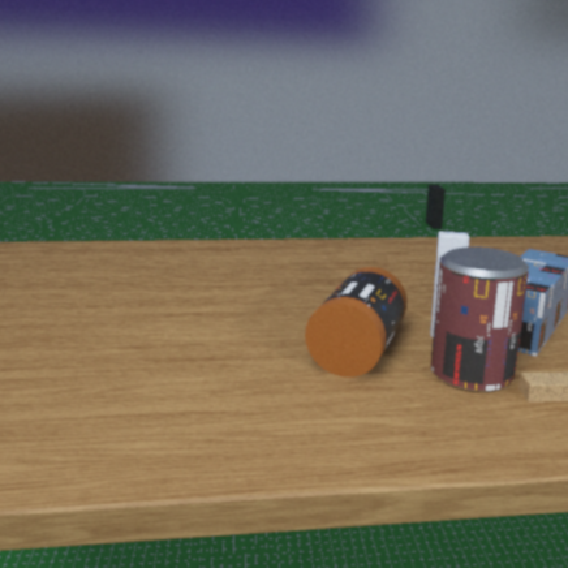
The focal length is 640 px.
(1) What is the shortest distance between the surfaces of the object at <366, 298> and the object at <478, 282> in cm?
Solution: 3.6
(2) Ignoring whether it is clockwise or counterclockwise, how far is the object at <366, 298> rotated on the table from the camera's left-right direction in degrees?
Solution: 67
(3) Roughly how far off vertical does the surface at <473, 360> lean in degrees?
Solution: 0
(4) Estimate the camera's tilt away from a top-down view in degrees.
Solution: 69
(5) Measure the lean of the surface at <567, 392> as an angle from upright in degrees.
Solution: 1
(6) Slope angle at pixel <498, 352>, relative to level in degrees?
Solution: 90
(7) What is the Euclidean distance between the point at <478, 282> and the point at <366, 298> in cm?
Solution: 10.2
